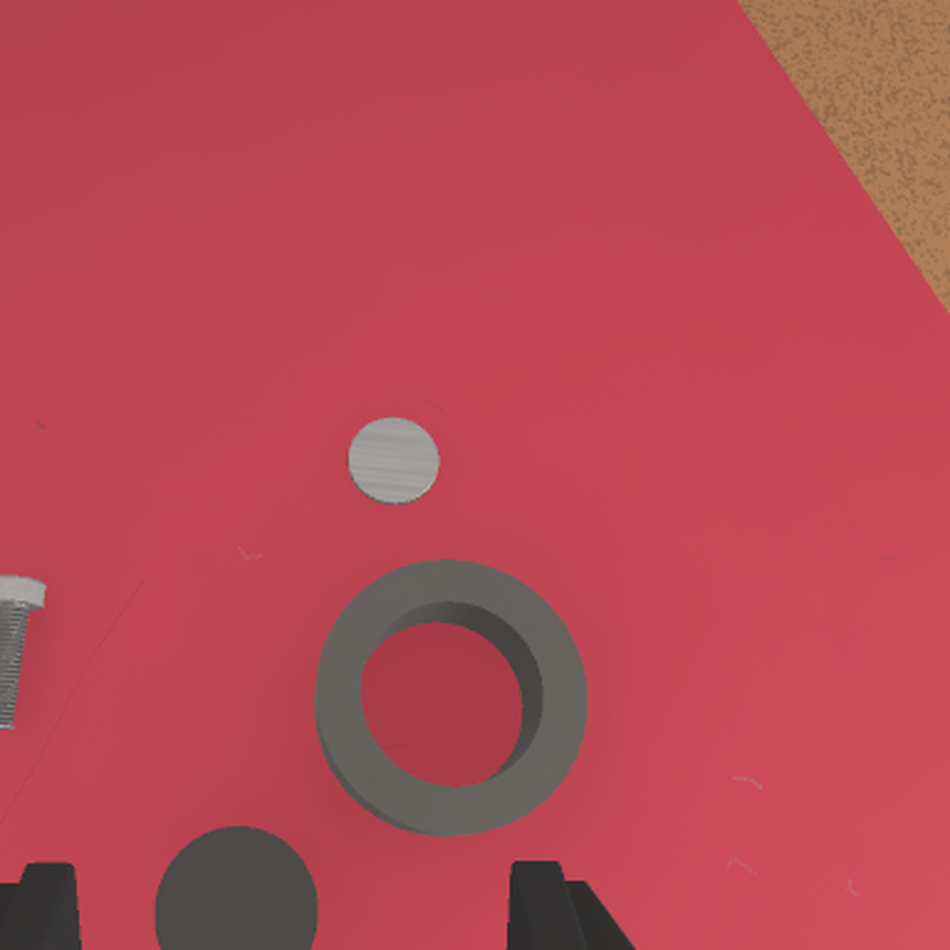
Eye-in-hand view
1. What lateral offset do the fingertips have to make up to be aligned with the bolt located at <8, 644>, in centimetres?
Probably 5.5 cm left.
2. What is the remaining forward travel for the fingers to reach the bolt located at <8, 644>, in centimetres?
9.3 cm.
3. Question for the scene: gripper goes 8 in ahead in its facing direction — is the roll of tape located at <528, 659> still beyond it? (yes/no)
No
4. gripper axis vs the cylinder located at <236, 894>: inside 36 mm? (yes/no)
Yes
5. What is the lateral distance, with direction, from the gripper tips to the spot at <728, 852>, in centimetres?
Just about 7.8 cm right.
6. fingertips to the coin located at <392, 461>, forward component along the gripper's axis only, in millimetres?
It's 120 mm.
